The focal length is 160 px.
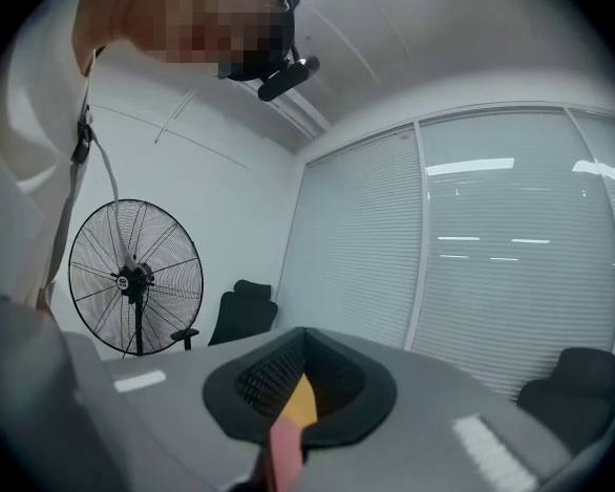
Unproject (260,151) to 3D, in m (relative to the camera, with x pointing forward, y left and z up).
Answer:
(1.638, 0.530, 1.090)

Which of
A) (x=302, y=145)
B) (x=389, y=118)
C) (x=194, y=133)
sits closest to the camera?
(x=389, y=118)

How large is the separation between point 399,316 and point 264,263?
129.8 centimetres

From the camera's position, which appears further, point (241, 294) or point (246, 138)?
point (246, 138)

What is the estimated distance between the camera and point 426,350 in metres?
0.545

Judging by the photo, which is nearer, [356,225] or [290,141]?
[356,225]

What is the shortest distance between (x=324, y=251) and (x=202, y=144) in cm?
155.0

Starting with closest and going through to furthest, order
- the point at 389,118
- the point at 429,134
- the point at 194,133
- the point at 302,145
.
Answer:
the point at 429,134 → the point at 389,118 → the point at 194,133 → the point at 302,145

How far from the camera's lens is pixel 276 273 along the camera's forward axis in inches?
58.74

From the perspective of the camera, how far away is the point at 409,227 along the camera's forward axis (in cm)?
76.6

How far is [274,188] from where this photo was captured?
172.9cm

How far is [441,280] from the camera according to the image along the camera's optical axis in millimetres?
596

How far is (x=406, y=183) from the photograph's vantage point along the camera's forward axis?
0.830 meters

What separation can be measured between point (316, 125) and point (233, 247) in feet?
5.433

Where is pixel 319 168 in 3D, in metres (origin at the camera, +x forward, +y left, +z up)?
(1.458, -0.118, 0.755)

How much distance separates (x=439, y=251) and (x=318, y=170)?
1.235 metres

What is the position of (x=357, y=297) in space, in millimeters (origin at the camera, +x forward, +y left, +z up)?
(876, -292, -299)

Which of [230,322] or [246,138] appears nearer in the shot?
[230,322]

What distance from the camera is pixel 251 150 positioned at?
1566 millimetres

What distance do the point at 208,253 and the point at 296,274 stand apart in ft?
2.684

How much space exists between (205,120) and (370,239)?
193.2 cm

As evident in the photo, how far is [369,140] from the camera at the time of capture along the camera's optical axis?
1104 mm

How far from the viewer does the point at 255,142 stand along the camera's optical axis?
1.594 metres
